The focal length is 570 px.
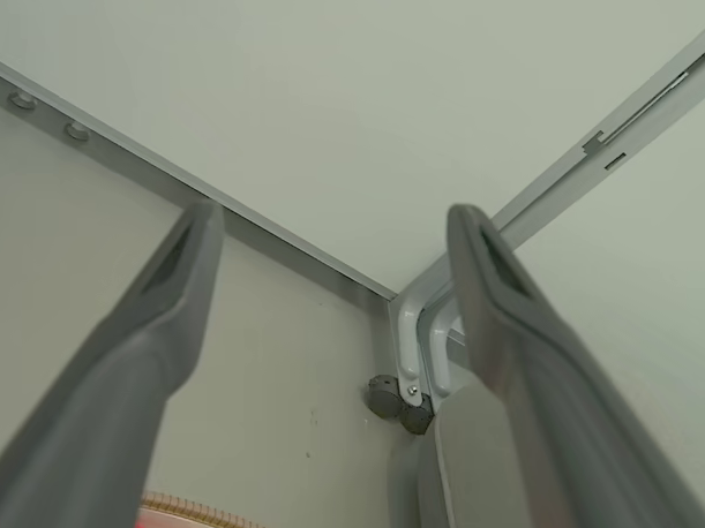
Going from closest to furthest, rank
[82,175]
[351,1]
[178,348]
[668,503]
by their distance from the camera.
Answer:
[668,503] < [178,348] < [351,1] < [82,175]

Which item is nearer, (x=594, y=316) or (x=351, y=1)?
(x=351, y=1)

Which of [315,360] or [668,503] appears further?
[315,360]

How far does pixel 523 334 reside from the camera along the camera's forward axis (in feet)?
0.278

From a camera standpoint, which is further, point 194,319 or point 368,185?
point 368,185

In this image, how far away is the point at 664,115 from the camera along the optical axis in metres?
0.804

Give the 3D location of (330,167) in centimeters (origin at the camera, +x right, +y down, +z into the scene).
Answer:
(-3.2, -14.4, 83.6)

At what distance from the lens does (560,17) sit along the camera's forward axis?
70.6cm

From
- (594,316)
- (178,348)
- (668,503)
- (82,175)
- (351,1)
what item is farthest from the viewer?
(594,316)

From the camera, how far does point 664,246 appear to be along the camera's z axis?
96.4cm

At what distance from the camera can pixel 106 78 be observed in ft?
2.376

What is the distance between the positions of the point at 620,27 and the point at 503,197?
0.287 meters

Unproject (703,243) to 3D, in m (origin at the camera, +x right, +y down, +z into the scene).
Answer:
(0.575, -0.035, 0.965)

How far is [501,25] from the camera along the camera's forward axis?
708 millimetres

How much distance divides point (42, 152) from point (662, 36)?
86.1 centimetres

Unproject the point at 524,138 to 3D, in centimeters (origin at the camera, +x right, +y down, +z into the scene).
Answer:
(24.8, -18.2, 82.1)

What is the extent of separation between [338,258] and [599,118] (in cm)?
44.7

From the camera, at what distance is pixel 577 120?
2.643 feet

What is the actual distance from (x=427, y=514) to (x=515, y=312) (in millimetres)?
728

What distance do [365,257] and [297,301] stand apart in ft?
0.439

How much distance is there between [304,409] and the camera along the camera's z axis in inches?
32.17

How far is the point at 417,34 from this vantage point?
0.710 m

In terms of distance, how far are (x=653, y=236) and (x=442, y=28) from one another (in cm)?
51.3
